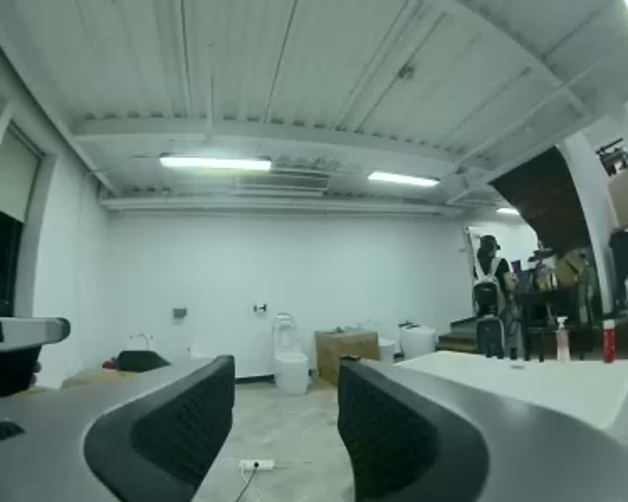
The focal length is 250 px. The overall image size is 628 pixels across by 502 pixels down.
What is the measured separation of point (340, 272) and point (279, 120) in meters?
2.580

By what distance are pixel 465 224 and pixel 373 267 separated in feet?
8.999

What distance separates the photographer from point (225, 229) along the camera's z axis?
3.690 metres

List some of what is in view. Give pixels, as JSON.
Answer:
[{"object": "tub", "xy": [538, 385]}]

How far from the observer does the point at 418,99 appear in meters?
2.274

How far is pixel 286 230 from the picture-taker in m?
4.001

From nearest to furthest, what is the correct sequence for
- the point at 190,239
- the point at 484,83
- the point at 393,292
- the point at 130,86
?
the point at 130,86, the point at 484,83, the point at 190,239, the point at 393,292

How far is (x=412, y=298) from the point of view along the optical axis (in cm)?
458.9

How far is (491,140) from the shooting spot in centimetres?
268.6

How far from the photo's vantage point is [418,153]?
9.963 ft

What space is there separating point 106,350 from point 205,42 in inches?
151.89

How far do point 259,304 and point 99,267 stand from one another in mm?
2358

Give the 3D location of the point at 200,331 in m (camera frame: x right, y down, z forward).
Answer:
(-1.574, 1.169, 3.344)

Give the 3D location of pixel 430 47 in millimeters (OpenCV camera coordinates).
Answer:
(1003, -1618, 1648)

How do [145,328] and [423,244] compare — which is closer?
[145,328]

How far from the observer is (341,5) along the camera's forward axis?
50.20 inches

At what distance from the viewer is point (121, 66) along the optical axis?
1.367m

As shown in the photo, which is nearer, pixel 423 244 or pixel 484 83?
pixel 484 83
